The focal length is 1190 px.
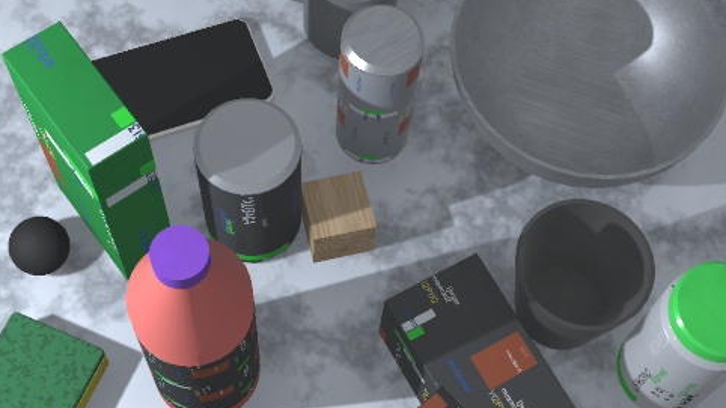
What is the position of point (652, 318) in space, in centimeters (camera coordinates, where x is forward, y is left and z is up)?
(71.9, -17.6, -6.9)

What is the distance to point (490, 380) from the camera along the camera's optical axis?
731mm

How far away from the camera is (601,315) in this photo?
814 mm

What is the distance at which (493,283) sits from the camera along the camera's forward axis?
75.7 centimetres

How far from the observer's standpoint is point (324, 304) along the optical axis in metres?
0.815

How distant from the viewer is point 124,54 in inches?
34.57

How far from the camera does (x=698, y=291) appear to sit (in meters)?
0.688

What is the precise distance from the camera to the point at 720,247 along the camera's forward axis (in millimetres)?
847

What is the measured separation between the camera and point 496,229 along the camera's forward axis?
0.844 m

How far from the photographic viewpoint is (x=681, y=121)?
2.790ft

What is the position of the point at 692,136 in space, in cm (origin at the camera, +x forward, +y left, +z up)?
(82.4, -23.0, 4.7)

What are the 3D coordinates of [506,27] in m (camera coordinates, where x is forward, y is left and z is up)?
(0.887, -0.108, 0.132)
